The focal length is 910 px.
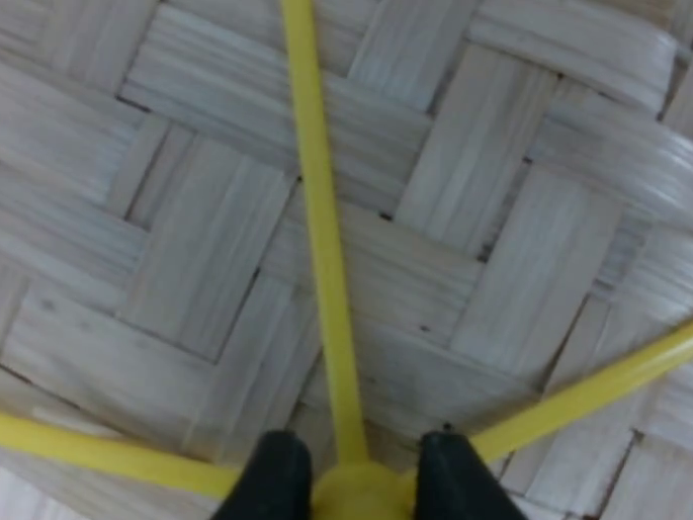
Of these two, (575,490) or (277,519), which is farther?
(575,490)

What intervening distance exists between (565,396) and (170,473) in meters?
0.054

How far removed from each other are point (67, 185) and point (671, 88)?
82 mm

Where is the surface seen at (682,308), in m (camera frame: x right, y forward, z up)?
(0.044, 0.121, -0.006)

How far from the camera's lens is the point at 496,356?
119mm

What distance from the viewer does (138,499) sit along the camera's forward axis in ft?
0.406

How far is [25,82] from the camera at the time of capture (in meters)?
0.130

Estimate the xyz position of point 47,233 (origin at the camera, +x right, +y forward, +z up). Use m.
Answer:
(-0.041, 0.125, 0.004)

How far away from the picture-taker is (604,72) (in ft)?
0.395

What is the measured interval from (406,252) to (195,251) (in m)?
0.028

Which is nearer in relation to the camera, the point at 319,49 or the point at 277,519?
the point at 277,519

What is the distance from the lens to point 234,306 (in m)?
0.121

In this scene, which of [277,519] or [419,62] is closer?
[277,519]

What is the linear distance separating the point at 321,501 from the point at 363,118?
1.98 inches

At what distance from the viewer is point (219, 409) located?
0.122 meters

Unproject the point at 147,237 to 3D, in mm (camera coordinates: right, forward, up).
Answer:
(-27, 123, 3)

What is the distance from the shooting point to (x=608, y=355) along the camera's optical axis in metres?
0.120

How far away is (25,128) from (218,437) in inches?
2.01

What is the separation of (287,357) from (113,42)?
0.161ft

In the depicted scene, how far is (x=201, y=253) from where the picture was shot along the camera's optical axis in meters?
0.122

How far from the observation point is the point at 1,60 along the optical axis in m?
0.133
